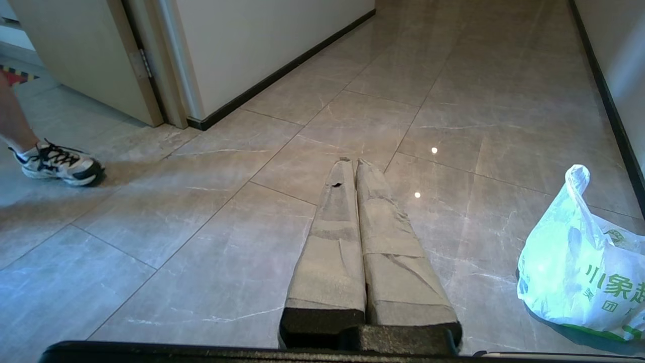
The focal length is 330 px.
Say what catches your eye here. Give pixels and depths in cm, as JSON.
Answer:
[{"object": "trash bag", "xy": [580, 267], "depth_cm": 70.3}]

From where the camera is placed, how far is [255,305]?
80.5 centimetres

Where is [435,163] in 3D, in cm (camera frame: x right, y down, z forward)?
(43.4, -9.0, 125.5)

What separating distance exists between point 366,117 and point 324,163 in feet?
1.31

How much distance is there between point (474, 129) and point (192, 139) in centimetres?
121.7

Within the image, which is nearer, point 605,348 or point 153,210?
point 605,348

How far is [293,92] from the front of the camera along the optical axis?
1.69 meters

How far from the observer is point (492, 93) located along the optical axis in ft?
5.64

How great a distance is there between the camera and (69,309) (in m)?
0.79

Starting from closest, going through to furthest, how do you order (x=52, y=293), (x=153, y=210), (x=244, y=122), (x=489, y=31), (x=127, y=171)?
(x=52, y=293)
(x=153, y=210)
(x=127, y=171)
(x=244, y=122)
(x=489, y=31)

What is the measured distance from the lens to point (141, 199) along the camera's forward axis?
1.08 meters

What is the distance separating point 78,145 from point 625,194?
207.0 centimetres

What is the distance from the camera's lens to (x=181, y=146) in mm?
1311

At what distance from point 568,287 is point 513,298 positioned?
0.14 metres

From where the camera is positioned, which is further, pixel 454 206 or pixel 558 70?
pixel 558 70

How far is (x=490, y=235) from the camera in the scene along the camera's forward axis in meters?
0.98

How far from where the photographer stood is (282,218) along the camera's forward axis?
40.32 inches

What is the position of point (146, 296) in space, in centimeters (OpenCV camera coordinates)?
(-44.4, 27.6, 81.9)
